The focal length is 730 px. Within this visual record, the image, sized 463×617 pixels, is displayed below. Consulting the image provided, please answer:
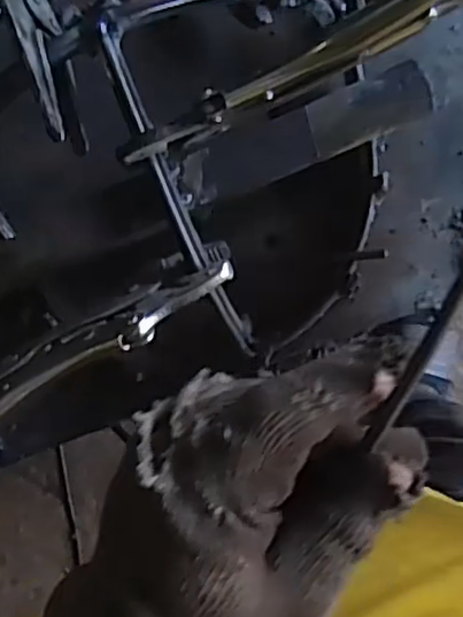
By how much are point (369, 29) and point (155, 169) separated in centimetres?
11.2

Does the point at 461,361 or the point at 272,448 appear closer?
the point at 272,448

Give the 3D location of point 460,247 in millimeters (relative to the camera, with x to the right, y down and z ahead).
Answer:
(132, -36, 442)

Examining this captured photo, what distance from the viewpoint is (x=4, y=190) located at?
0.456m

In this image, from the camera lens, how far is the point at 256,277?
45.4cm

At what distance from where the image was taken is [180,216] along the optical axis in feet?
1.157

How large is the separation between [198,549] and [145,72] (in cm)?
33.2

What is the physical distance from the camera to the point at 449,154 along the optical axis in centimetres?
44.5

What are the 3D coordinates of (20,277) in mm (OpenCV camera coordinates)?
(-130, -19, 437)

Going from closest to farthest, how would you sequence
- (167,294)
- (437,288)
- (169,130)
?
1. (169,130)
2. (167,294)
3. (437,288)

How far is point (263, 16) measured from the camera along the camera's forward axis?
1.216ft

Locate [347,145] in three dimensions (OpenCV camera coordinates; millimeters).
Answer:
(64, -91, 413)

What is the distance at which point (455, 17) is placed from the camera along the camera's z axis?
0.446 m

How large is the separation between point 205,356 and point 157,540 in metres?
0.214

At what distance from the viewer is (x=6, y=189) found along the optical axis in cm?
45.7

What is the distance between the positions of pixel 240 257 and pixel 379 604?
0.715ft

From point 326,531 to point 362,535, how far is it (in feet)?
0.037

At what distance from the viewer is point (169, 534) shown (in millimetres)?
227

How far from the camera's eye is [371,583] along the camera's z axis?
31.7cm

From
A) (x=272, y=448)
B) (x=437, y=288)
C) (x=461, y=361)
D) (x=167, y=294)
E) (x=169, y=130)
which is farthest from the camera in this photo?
(x=461, y=361)

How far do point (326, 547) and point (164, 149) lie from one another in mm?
190

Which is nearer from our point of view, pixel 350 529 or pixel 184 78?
pixel 350 529

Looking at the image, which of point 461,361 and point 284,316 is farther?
point 461,361
